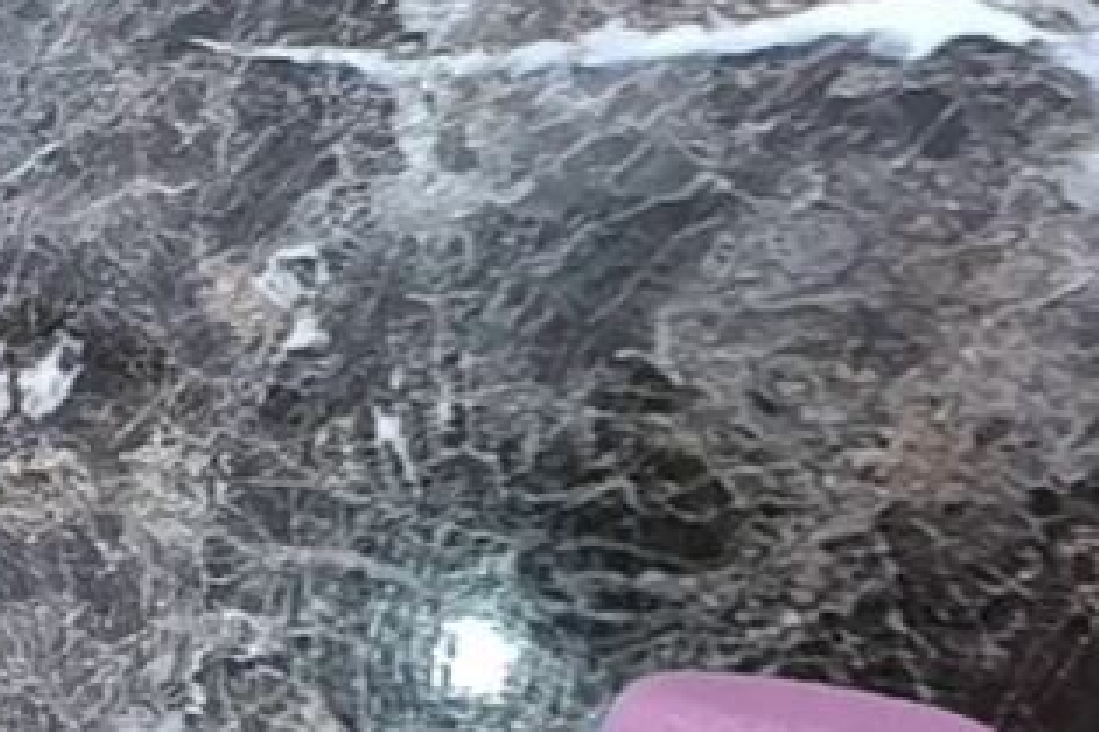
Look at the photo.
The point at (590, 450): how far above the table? 0.0 inches.
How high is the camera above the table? 5.0 inches.
